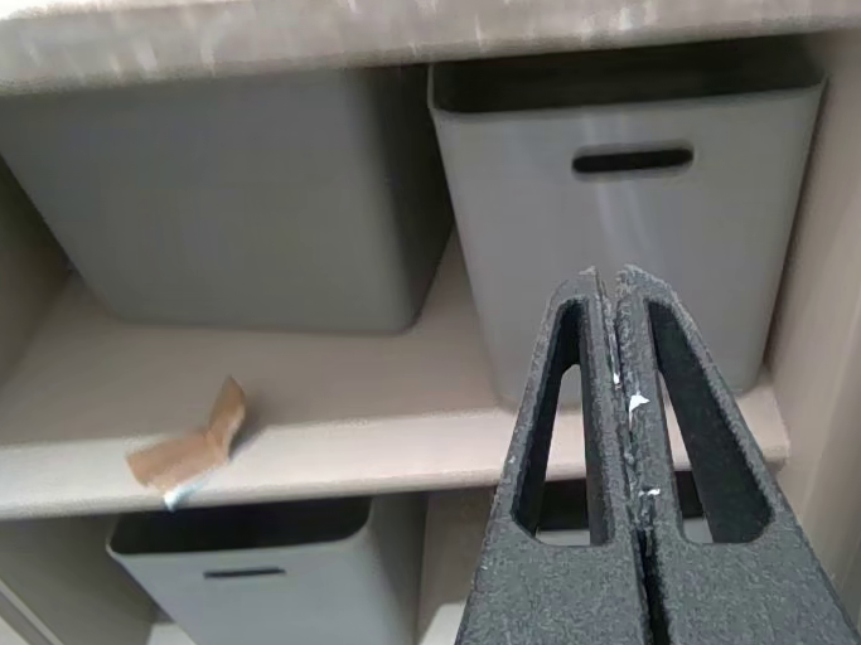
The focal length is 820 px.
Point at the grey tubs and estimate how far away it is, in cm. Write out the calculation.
Location: (632, 213)
Endpoints: (460, 237), (795, 209)
Size in pixels = √((795 - 460)² + (237 - 209)²) = 336 px
Actual size ≈ 23.4 cm
Depth = focal length · actual size / size in pixels = 820 · 23.4 / 336 = 57.1 cm
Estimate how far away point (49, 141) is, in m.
0.661
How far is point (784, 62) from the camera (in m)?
0.560
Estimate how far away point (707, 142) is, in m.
0.520
